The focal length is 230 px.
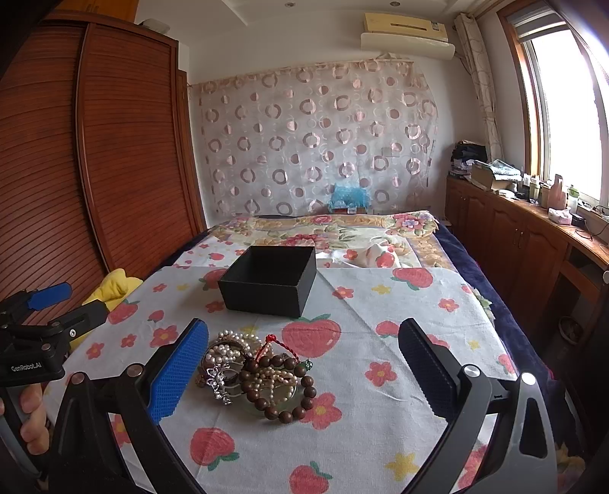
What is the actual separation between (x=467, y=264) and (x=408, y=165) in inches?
51.59

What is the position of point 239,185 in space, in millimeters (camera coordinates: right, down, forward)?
(-629, -692, 2163)

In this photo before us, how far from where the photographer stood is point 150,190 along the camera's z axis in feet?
3.162

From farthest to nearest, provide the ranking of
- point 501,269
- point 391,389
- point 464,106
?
point 464,106 → point 501,269 → point 391,389

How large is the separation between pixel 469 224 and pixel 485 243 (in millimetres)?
285

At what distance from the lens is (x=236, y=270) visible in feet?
1.272

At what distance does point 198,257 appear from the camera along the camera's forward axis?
1038 millimetres

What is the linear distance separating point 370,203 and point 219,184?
148.0 centimetres

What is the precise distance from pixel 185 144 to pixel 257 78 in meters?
1.084

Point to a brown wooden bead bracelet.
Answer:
(284,395)

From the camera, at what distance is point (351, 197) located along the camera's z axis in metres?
2.027

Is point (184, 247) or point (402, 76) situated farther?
point (402, 76)

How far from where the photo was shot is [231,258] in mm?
1091

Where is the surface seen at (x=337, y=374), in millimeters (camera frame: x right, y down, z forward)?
(38, 131, 236)

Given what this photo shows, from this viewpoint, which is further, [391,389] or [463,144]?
[463,144]

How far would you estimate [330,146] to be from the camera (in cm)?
191.1

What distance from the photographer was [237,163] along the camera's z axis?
206.7cm

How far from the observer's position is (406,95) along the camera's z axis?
1.552 meters
